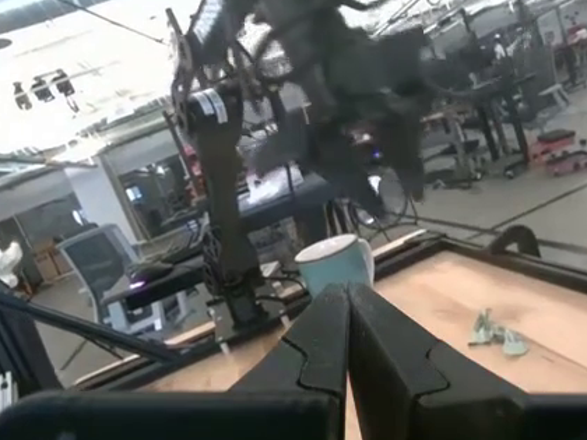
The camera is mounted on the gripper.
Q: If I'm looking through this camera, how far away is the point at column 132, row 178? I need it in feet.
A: The point at column 132, row 178 sits about 13.4 feet away.
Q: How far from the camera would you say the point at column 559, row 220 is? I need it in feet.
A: Depth: 9.9 feet.
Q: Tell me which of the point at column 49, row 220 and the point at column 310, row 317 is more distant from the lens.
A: That would be the point at column 49, row 220.
